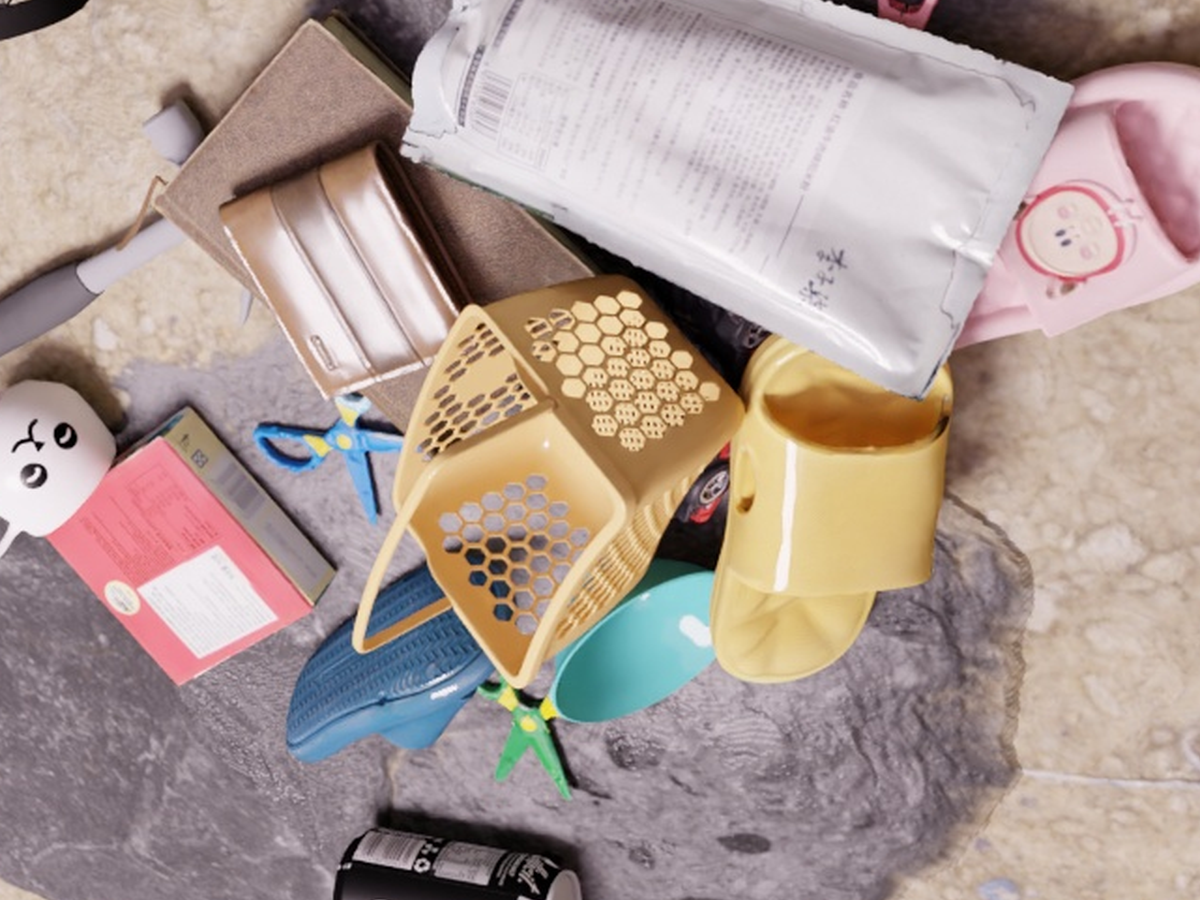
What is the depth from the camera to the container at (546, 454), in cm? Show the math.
Edge pixels: (611, 275), (367, 649)
Real size across the line of sight ≈ 21.3 cm
Size in the image = √((611 − 367)² + (649 − 275)²) = 447 px
Focal length ≈ 1720 px
Distance from the camera = focal length × real size / size in the image = 1720 × 21.3 / 447 = 82.0 cm
